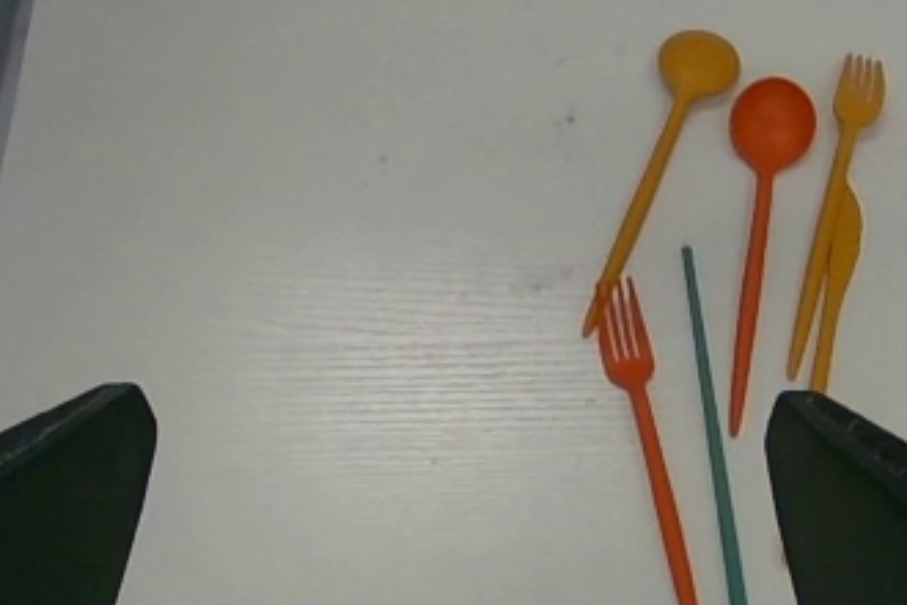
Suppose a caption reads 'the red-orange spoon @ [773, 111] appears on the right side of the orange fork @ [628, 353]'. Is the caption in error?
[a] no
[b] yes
a
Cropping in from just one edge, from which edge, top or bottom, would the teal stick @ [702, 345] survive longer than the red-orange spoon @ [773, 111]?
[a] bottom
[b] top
b
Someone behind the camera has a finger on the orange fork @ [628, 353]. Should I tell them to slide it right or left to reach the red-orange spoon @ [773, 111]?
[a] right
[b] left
a
